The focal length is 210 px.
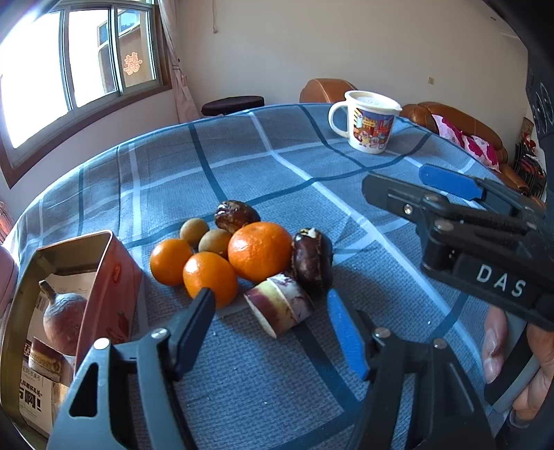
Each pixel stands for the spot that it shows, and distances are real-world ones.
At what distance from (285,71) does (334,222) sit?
2314mm

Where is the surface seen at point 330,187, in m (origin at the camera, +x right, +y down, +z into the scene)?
(0.070, -0.058, 0.235)

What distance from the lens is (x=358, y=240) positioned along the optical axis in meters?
0.18

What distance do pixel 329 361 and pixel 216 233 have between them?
0.12 meters

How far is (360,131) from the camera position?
298 mm

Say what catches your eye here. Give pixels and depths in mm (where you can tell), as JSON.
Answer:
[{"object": "open tin box", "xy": [114, 277], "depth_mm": 121}, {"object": "dark wrinkled fruit", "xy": [236, 216], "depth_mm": 162}, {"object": "black tool marked DAS", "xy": [485, 249]}, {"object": "stem", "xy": [48, 290]}]

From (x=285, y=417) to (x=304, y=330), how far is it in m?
0.06

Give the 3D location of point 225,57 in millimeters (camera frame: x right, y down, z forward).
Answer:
(-486, -1910, 1612)

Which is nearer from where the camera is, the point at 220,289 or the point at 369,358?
the point at 369,358

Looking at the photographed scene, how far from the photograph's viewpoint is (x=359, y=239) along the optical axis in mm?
178

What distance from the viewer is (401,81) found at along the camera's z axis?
1.57 meters

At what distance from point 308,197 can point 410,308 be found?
0.496 ft

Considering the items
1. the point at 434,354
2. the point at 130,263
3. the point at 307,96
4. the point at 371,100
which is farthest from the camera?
the point at 307,96

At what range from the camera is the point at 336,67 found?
1626mm

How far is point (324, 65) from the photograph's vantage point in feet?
5.36

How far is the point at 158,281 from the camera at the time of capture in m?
0.14

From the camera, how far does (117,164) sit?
252mm

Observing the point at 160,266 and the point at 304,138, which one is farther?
the point at 304,138
